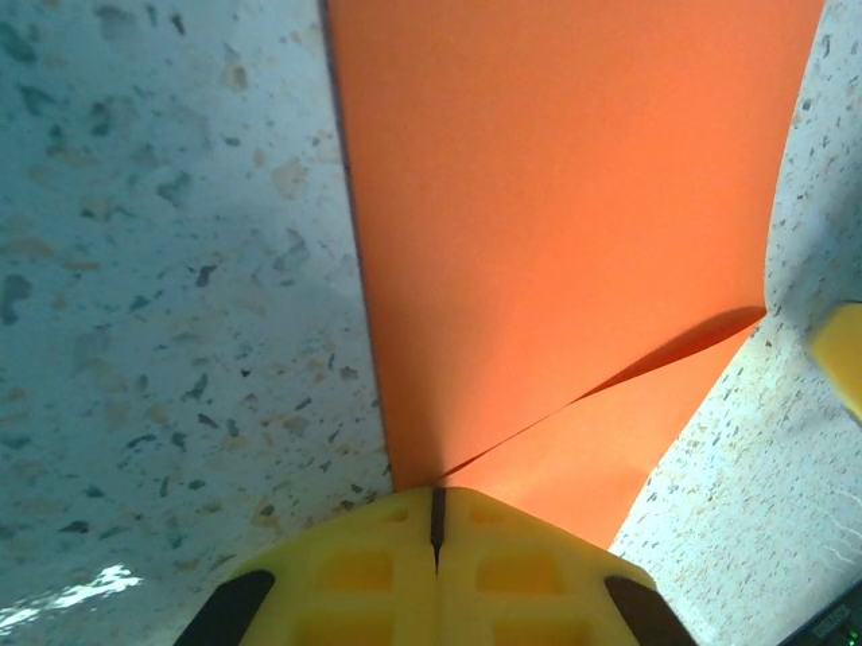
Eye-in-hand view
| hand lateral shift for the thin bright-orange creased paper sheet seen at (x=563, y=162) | right 18 mm |
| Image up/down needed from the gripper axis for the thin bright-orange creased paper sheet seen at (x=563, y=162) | up |
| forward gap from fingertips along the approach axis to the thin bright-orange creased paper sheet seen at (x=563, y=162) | 14 mm |
